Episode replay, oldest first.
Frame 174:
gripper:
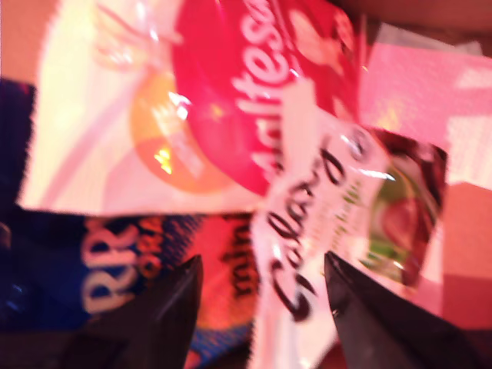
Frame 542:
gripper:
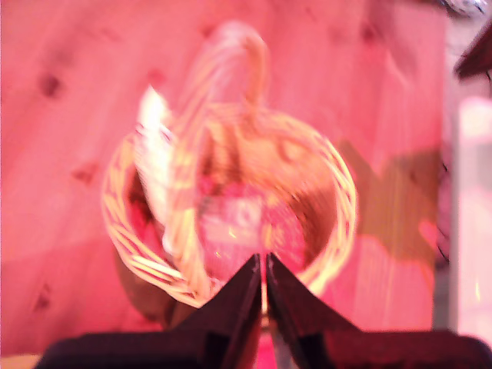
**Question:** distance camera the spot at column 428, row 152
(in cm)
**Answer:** Its depth is about 45.7 centimeters.

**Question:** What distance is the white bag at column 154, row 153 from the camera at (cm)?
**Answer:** I'd say 26.9 centimeters.

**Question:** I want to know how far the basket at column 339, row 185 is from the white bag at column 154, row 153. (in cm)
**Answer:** They're about 15.8 centimeters apart.

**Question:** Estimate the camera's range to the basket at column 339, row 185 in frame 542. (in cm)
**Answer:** The depth is 30.4 centimeters.

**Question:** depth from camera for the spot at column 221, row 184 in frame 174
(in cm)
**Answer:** The camera is 12.8 centimeters from the spot at column 221, row 184 in frame 174.

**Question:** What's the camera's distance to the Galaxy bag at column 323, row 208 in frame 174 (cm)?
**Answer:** The camera is 14.4 centimeters from the Galaxy bag at column 323, row 208 in frame 174.

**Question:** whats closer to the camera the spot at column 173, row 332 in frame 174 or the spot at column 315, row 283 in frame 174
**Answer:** The spot at column 173, row 332 in frame 174, by the look of it.

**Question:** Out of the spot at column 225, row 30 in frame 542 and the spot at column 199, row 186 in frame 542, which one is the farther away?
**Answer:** Probably the spot at column 225, row 30 in frame 542.

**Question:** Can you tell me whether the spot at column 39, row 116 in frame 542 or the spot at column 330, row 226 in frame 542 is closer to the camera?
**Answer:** It looks like the spot at column 330, row 226 in frame 542 is nearer.

